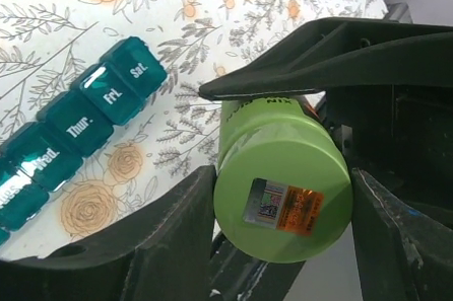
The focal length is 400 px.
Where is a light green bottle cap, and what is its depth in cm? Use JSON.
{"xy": [282, 190], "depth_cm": 13.6}
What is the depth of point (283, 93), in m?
0.174
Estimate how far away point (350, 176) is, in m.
0.143
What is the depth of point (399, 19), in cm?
63.2
